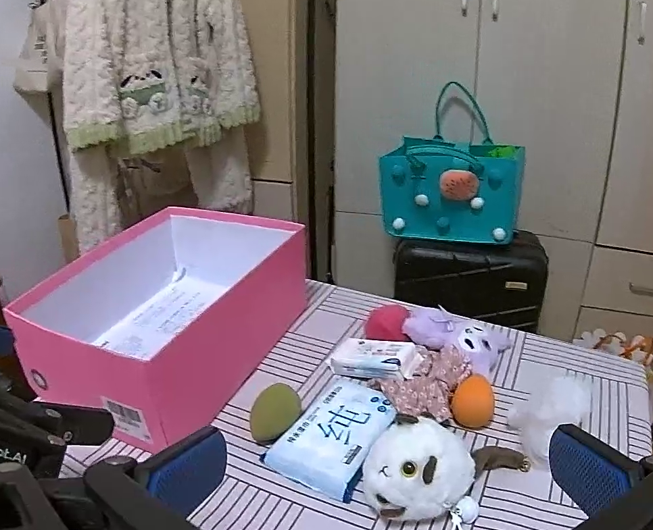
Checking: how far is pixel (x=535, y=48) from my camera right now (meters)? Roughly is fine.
1.04 m.
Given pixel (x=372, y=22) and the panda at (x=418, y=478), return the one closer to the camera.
The panda at (x=418, y=478).
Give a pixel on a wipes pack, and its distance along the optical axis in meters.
(x=334, y=435), 0.40 m
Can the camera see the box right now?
Yes.
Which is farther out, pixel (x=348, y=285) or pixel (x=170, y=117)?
Pixel (x=348, y=285).
